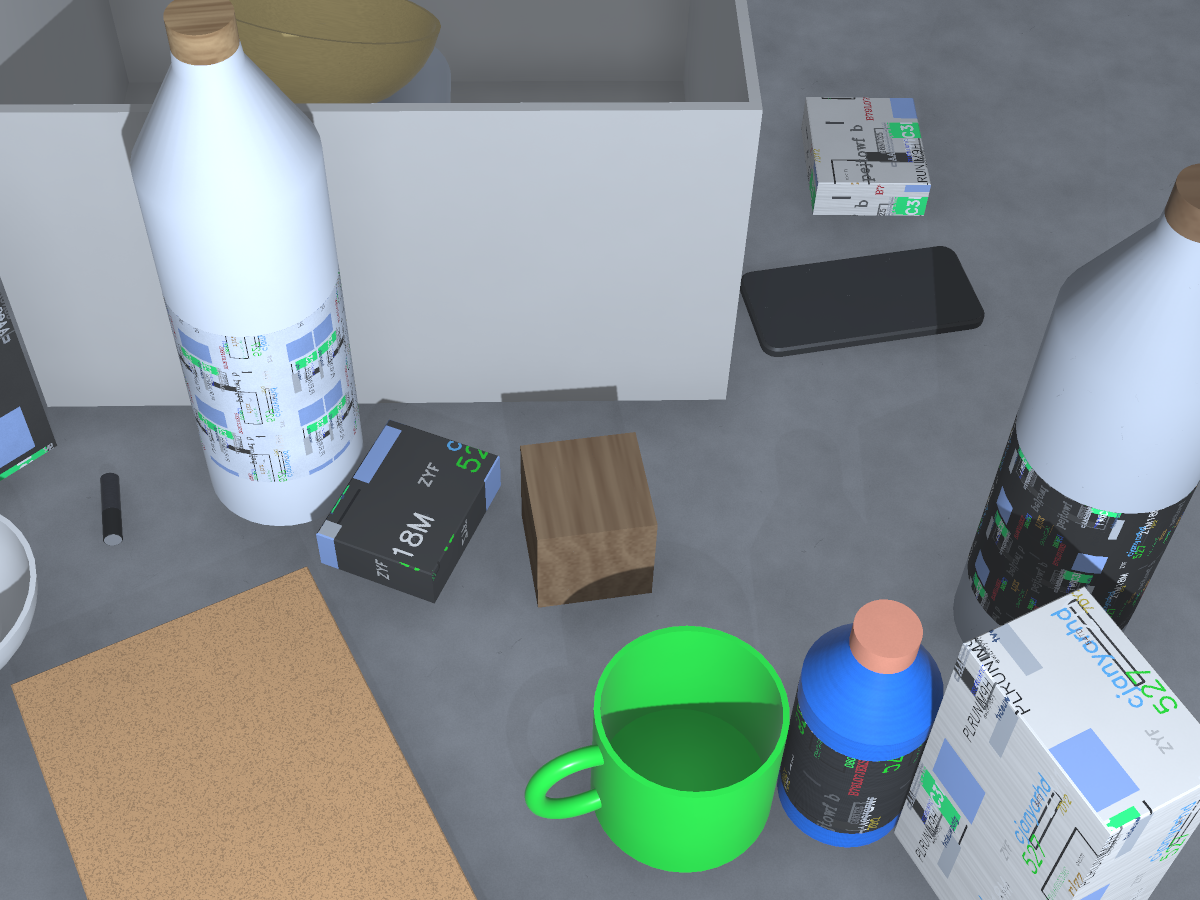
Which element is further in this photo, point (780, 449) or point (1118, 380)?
point (780, 449)

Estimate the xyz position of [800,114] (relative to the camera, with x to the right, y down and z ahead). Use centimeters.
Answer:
(14.0, -23.4, 115.5)

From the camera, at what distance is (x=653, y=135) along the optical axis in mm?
828

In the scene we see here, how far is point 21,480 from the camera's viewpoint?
3.080 feet

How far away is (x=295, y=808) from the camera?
30.56 inches

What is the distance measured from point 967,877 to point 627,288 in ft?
1.176

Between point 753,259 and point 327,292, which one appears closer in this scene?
point 327,292

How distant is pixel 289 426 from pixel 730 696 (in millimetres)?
266

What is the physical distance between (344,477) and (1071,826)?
44.4 cm

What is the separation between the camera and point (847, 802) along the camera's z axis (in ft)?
2.540

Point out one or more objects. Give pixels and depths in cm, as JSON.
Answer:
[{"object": "cube", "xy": [587, 519], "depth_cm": 85.4}, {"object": "battery", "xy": [111, 509], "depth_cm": 91.5}]

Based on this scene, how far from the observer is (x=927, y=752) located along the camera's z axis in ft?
2.451

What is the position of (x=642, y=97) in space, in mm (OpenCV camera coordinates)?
(30, -246, 1158)

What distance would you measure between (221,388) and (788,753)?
33.5cm

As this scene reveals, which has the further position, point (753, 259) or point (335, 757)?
point (753, 259)

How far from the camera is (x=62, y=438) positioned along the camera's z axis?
95.9 cm

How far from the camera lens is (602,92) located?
3.808ft

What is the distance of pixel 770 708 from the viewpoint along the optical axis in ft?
2.611
